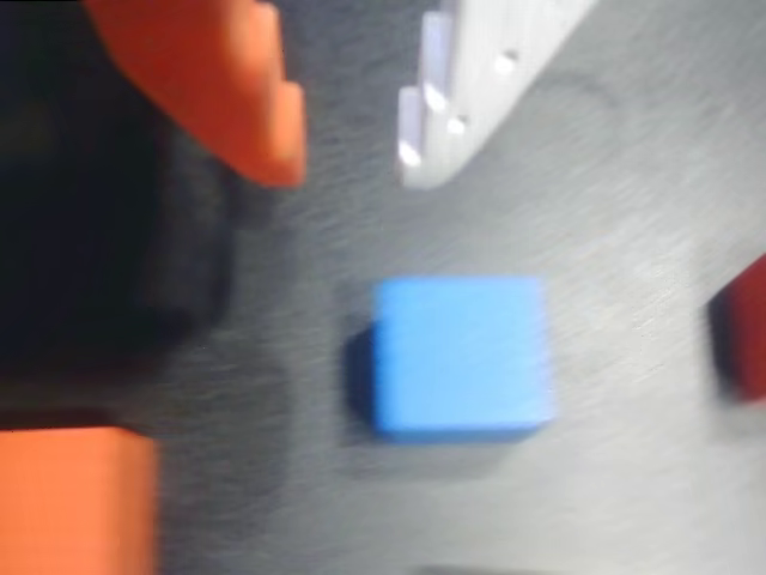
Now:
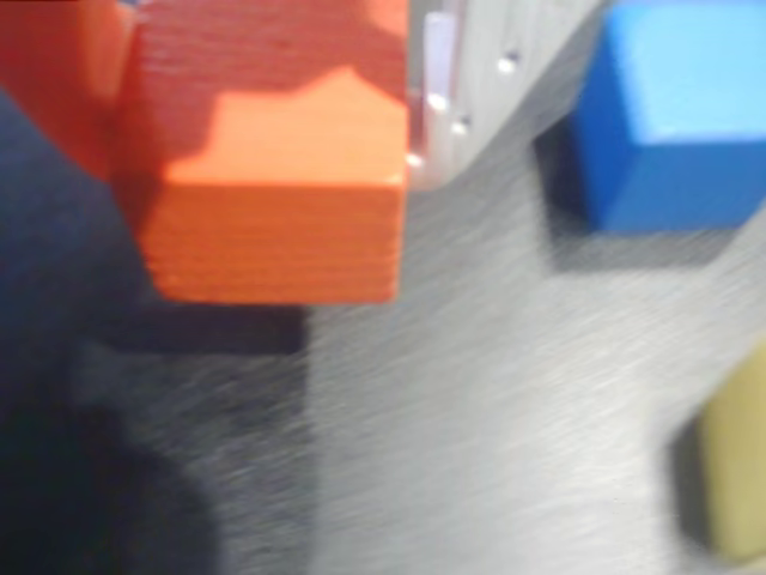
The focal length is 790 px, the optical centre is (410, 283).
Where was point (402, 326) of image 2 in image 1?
[250, 512]
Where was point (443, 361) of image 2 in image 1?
[280, 545]
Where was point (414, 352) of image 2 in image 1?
[257, 536]
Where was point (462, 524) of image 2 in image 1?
out of view
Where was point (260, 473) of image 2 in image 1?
out of view
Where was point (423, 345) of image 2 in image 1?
[264, 530]
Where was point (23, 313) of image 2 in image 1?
out of view
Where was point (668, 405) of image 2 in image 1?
out of view
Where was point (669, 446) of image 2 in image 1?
out of view
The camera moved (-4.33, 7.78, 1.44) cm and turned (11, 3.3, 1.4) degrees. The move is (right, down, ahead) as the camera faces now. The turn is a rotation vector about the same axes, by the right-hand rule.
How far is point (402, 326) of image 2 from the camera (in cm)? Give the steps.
Same point in image 1: (250, 512)
Lens distortion: small
With the camera's turn undone = (250, 512) rotated by (-11, -3.3, -1.4) degrees = (195, 698)
Parallax in y = 698 - 326 = 372 px
Pixels from centre = 698 - 283 = 415 px
Depth = (focal length · move down - pixels from centre · move ahead) / parallax = (790 · 7.78 - 415 · 1.44) / 372 = (6146.2 - 597.6) / 372 = 5548.6 / 372 = 14.9 cm
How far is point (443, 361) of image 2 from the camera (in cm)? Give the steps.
Same point in image 1: (280, 545)
Lens distortion: small
With the camera's turn undone = (280, 545) rotated by (-11, -3.3, -1.4) degrees = (228, 736)
Parallax in y = 736 - 361 = 375 px
Pixels from centre = 736 - 283 = 453 px
Depth = (focal length · move down - pixels from centre · move ahead) / parallax = (790 · 7.78 - 453 · 1.44) / 375 = (6146.2 - 652.32) / 375 = 5493.88 / 375 = 14.7 cm
